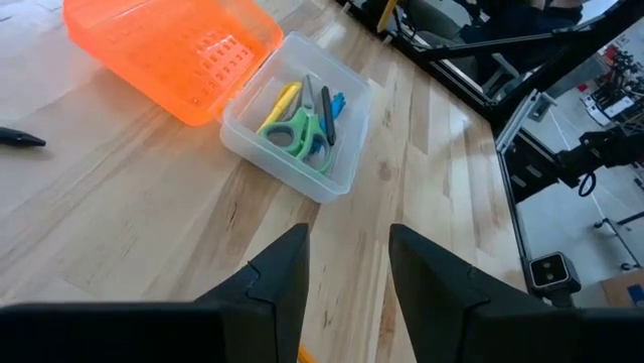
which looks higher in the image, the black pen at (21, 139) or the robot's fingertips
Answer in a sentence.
In the image, the black pen at (21, 139) appears higher than the robot's fingertips.
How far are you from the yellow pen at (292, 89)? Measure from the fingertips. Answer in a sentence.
The gap from the gripper tips to the yellow pen at (292, 89) is around 304 millimetres.
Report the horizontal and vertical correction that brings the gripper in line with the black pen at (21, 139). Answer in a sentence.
The in-plane displacement between the gripper axis and the black pen at (21, 139) amounts to 204 millimetres to the left and 12 millimetres up.
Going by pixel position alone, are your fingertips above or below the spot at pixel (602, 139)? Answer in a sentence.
In the image, the fingertips are below the spot at pixel (602, 139).
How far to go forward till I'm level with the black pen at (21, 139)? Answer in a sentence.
The gripper's remaining advance to be level with the black pen at (21, 139) is 107 millimetres.
